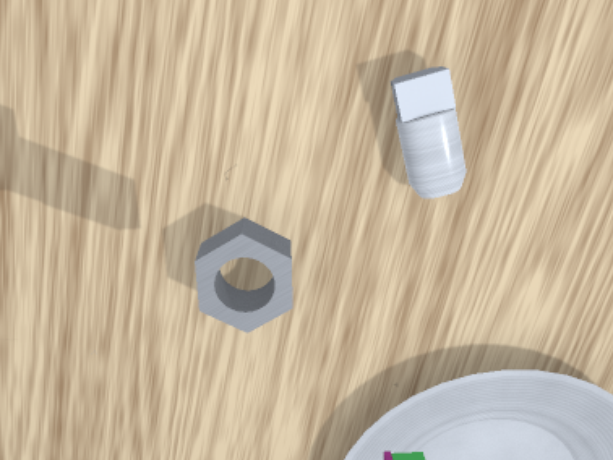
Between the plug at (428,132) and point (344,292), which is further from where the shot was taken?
Point (344,292).

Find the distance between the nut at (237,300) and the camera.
About 0.251 m.

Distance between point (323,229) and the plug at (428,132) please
About 0.061 m.

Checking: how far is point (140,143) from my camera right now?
About 0.237 m.

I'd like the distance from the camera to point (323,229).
About 0.253 m.

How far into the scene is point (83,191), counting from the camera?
About 0.243 m.

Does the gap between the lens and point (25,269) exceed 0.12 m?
Yes.

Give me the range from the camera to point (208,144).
About 0.238 m.

